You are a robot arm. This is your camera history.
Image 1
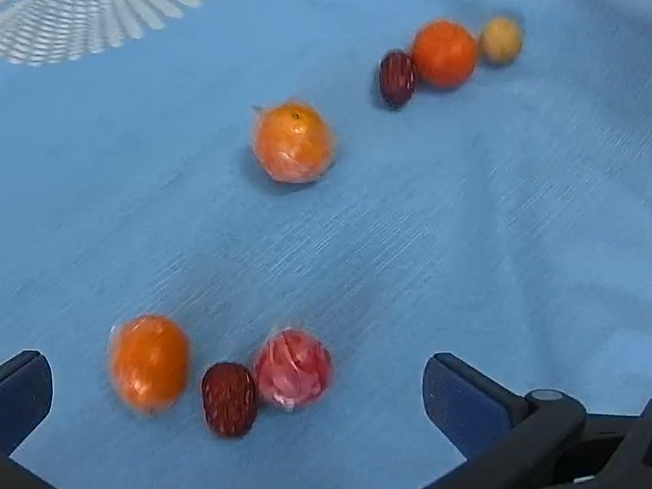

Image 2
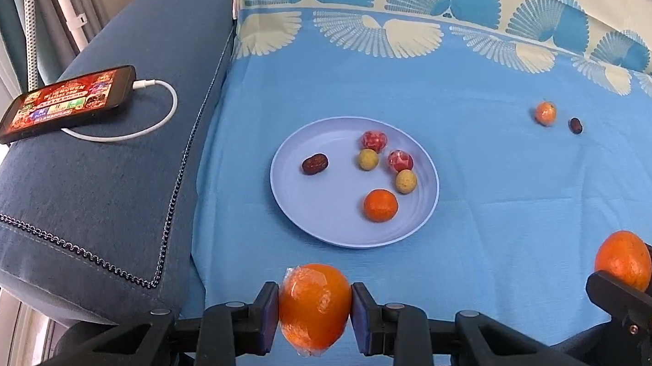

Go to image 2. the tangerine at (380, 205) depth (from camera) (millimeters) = 368
